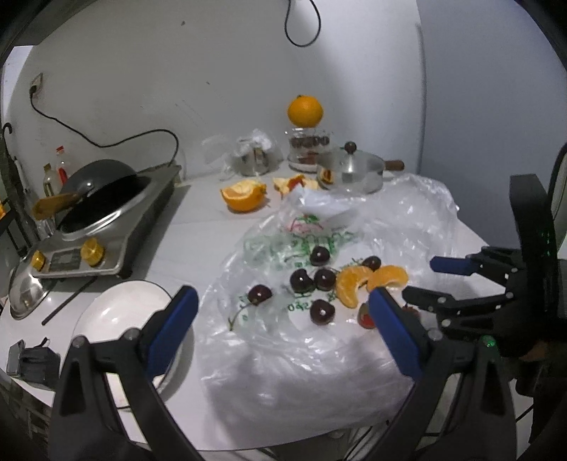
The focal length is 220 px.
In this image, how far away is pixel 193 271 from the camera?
1.013 feet

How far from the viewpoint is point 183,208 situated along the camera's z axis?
1.599 feet

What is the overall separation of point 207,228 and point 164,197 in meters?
0.174

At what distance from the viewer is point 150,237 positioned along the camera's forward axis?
39.7cm

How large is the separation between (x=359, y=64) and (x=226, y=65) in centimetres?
44.5

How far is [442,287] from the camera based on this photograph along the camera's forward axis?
0.227 meters

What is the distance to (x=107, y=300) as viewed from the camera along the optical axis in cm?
22.6

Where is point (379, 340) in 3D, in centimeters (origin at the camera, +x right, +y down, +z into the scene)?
(10.3, 11.9, 19.3)

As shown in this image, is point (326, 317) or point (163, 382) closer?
point (163, 382)

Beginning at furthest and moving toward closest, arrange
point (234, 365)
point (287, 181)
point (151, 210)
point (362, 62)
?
point (362, 62) > point (287, 181) > point (151, 210) > point (234, 365)

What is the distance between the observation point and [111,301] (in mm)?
229

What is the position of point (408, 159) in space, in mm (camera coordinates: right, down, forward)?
(553, -302, 803)

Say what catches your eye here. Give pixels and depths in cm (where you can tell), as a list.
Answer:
- desk [198,241]: 37.1 cm
- clear plastic bag [354,340]
- white plate [117,312]: 22.5 cm
- red strawberry [365,319]

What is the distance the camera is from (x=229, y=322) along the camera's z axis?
8.18 inches

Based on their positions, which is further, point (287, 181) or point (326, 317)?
point (287, 181)

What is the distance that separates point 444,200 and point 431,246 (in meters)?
0.073

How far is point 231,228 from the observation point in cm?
39.5

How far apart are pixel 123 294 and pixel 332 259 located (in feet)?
1.013
